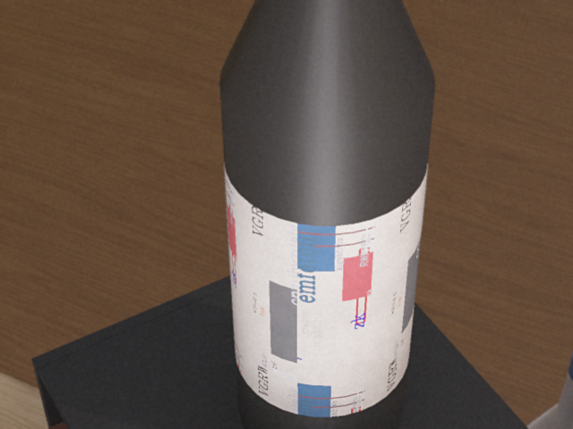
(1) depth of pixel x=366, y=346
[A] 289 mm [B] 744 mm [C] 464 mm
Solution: [C] 464 mm
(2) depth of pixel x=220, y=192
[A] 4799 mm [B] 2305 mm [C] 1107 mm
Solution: [B] 2305 mm
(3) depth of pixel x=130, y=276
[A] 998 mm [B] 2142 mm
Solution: [B] 2142 mm
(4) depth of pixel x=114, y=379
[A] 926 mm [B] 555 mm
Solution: [B] 555 mm
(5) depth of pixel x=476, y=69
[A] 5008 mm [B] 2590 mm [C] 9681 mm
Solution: [B] 2590 mm
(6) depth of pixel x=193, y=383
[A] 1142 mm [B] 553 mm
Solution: [B] 553 mm
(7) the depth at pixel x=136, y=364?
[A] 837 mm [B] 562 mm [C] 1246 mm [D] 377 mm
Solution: [B] 562 mm
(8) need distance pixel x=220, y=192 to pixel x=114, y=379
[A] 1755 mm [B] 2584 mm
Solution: [A] 1755 mm
